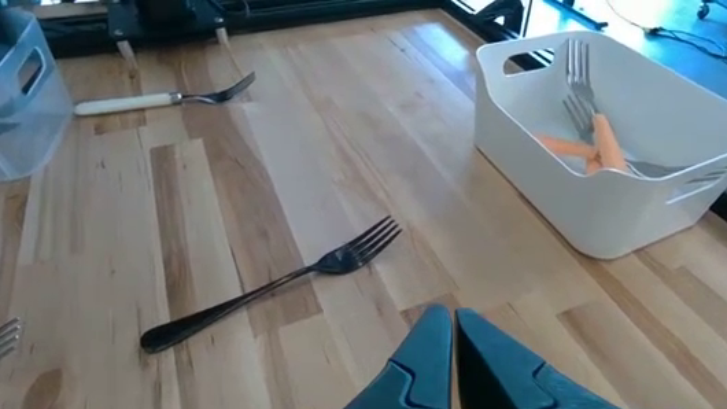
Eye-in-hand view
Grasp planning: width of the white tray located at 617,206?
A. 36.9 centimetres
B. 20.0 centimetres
B. 20.0 centimetres
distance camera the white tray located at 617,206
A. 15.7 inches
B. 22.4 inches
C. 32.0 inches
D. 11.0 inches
D. 11.0 inches
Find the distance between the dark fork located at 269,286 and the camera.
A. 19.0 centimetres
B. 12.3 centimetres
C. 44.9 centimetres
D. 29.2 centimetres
D. 29.2 centimetres
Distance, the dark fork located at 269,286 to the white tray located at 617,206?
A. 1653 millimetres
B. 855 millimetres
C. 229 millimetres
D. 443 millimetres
C. 229 millimetres
